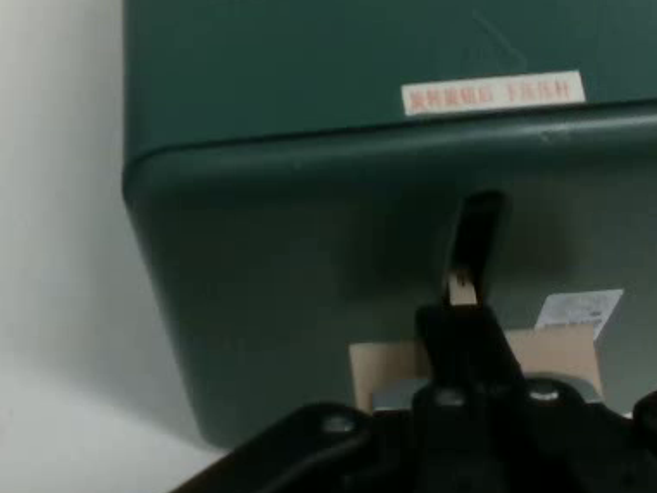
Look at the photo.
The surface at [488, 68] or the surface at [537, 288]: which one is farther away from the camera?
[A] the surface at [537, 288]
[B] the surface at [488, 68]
A

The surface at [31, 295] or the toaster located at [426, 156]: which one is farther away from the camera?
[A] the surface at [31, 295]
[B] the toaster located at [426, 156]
A

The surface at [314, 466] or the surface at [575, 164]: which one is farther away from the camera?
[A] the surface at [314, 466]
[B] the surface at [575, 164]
B

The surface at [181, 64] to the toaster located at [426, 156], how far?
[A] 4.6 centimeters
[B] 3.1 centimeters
A

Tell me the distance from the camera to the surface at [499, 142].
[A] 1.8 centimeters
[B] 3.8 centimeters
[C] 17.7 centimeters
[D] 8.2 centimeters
C

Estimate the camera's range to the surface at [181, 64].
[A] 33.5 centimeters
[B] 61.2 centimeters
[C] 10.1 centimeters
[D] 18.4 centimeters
D

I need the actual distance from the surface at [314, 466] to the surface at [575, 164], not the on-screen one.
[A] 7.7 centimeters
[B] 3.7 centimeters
A

